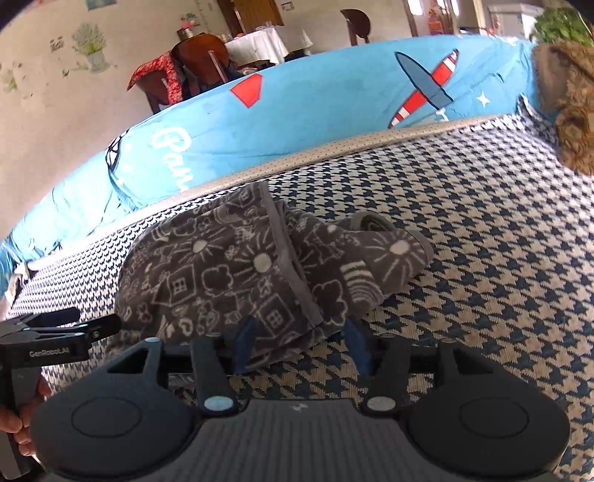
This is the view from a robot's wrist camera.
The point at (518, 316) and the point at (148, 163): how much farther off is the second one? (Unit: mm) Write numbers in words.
Three hundred eight millimetres.
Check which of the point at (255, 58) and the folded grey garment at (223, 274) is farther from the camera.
The point at (255, 58).
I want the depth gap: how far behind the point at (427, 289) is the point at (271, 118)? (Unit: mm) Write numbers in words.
Two hundred ten millimetres.
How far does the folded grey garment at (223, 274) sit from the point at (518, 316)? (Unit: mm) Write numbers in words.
Two hundred fifty-eight millimetres.
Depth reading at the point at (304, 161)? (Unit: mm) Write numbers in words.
Four hundred thirty-one millimetres.
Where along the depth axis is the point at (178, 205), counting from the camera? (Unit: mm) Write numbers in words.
Four hundred eighty-four millimetres.
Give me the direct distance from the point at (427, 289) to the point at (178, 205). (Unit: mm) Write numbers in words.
Four hundred fifty millimetres.
